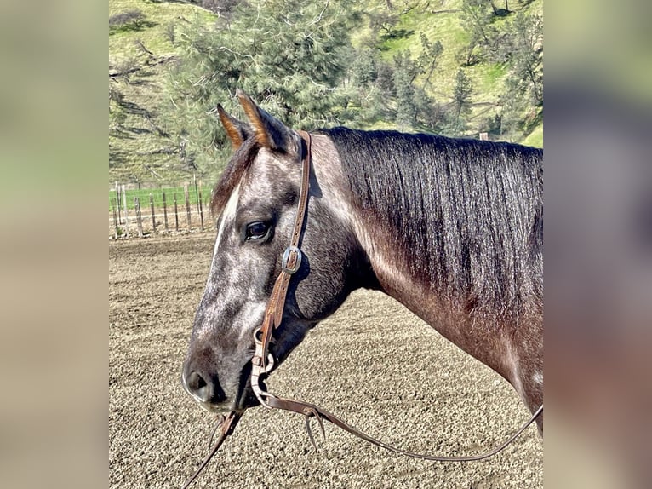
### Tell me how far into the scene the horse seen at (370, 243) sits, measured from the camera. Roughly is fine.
1.5 m

